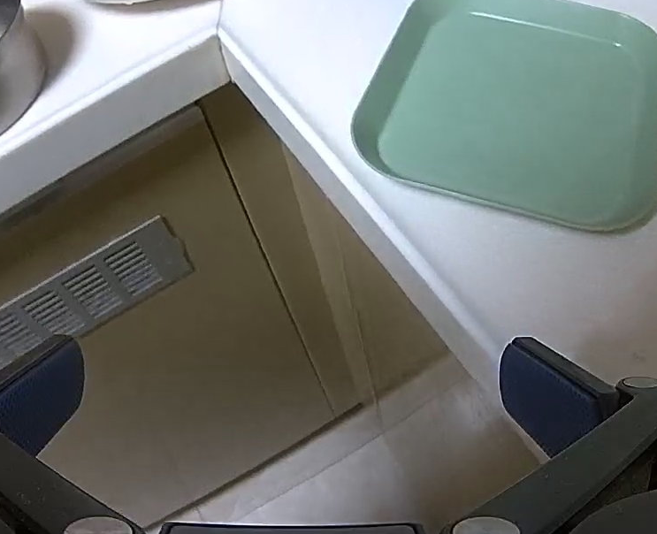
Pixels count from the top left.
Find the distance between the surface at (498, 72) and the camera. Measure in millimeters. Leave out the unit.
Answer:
316
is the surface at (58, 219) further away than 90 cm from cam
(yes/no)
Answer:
no
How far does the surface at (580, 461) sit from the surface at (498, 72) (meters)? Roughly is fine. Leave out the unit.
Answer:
0.28
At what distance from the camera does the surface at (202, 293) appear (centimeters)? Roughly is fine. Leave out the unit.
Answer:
59
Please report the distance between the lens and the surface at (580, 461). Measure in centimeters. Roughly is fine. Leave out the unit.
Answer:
7
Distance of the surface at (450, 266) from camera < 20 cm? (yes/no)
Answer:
no
